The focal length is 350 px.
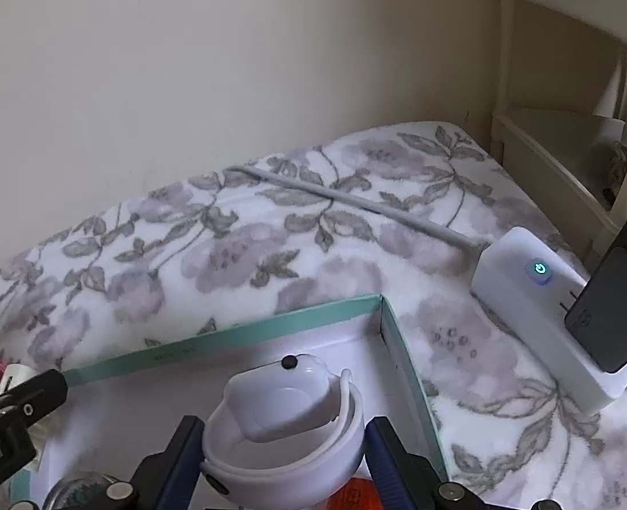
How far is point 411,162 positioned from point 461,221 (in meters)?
0.08

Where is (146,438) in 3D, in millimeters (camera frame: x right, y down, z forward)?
(-92, 98, 158)

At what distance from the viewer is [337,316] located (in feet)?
0.59

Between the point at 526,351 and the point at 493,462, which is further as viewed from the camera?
the point at 526,351

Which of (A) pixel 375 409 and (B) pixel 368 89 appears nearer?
(A) pixel 375 409

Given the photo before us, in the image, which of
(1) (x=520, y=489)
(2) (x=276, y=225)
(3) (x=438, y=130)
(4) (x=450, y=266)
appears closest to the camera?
(1) (x=520, y=489)

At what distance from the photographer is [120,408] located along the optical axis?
172 millimetres

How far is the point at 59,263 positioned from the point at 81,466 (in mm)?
215

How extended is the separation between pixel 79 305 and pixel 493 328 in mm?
300

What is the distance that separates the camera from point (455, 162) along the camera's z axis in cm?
30.1

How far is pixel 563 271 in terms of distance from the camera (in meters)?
0.17

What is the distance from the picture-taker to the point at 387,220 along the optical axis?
9.93 inches

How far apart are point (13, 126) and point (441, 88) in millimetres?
456

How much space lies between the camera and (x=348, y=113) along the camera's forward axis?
1.161 feet

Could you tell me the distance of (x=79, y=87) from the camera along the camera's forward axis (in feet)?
0.84

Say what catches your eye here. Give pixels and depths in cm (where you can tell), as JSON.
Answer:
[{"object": "white wristband watch", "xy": [284, 442], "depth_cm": 11.1}, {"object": "black charger", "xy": [618, 316]}, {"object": "cream shelf", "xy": [578, 156]}, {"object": "white power strip", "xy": [544, 316], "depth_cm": 15.8}]

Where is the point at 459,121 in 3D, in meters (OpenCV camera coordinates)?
(0.176, -0.170, 0.383)

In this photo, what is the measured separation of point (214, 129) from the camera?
0.33 m
